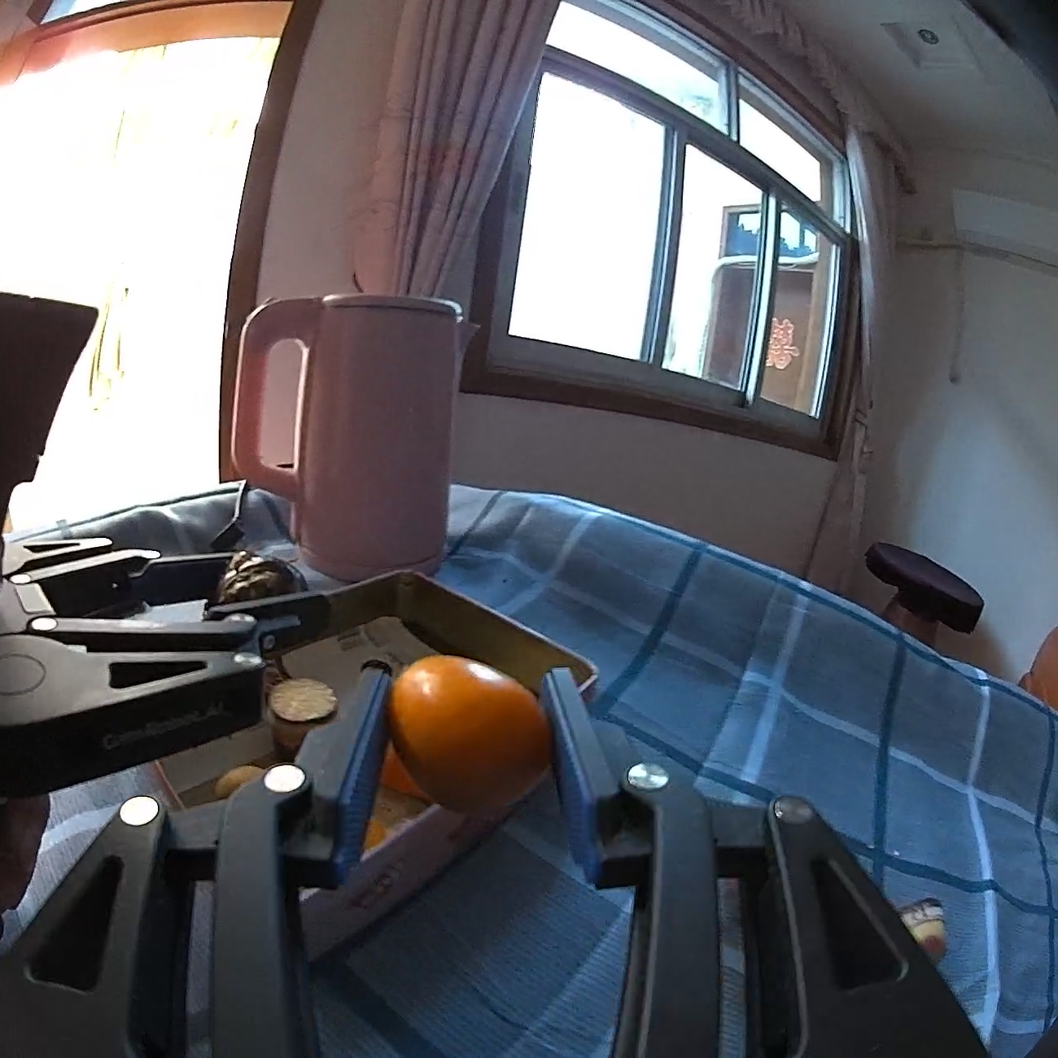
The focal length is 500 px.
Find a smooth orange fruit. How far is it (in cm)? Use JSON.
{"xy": [469, 732], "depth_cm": 9.6}
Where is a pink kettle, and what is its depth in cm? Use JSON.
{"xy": [365, 487], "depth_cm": 38.1}
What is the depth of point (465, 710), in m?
0.099
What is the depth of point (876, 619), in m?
0.308
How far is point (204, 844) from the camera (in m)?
0.063
